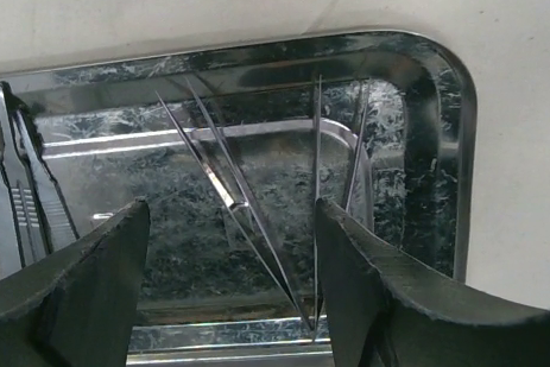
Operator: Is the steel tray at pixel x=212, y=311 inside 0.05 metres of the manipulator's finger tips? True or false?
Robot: false
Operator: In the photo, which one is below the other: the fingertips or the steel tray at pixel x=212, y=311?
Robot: the steel tray at pixel x=212, y=311
